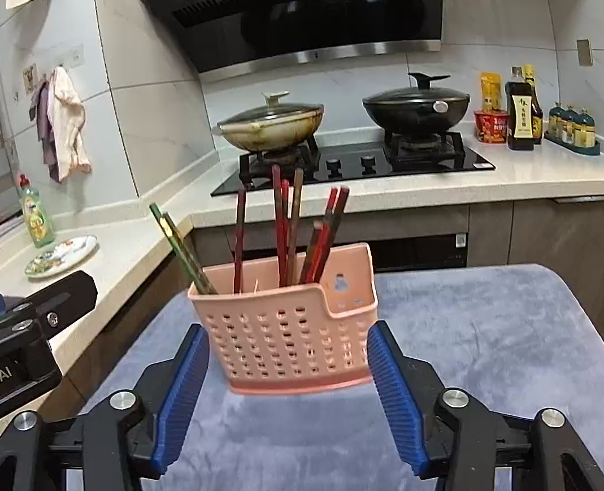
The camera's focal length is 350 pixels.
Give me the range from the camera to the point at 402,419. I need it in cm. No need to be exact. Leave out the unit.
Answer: 8
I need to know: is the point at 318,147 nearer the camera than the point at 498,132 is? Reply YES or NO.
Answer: NO.
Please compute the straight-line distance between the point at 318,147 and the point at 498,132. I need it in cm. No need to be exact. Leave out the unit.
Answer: 65
